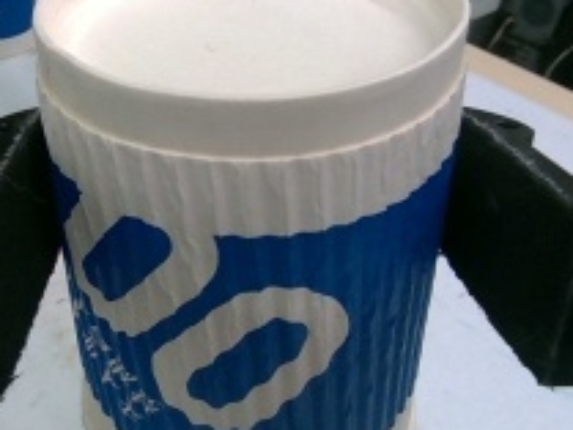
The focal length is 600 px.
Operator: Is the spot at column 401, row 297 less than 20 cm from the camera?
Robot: yes
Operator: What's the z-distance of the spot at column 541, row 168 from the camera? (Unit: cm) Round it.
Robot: 8 cm
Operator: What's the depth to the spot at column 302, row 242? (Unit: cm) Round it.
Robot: 7 cm
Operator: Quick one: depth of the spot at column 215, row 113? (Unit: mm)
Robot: 62 mm
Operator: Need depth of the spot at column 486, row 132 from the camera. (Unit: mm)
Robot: 94 mm
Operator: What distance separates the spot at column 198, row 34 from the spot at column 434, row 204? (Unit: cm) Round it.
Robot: 4 cm
